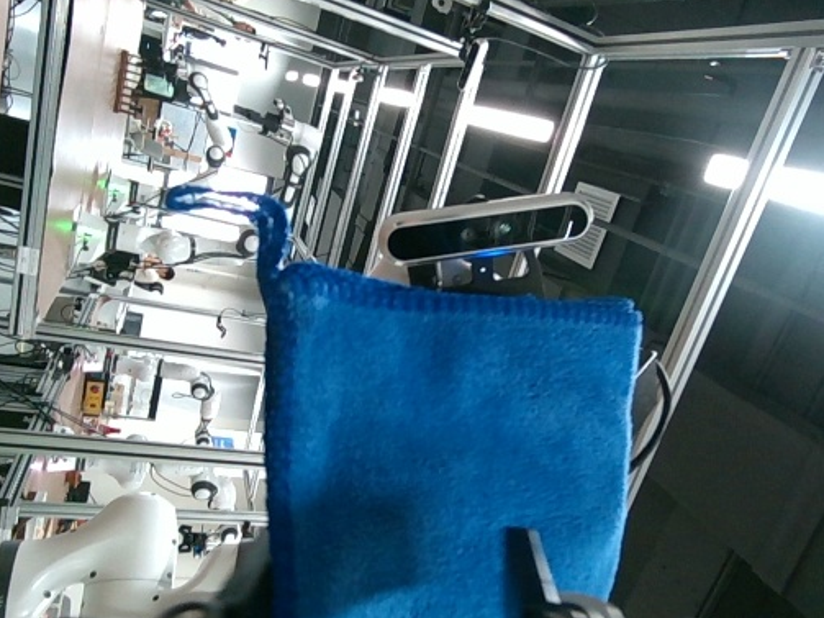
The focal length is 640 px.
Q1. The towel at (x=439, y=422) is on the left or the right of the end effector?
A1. right

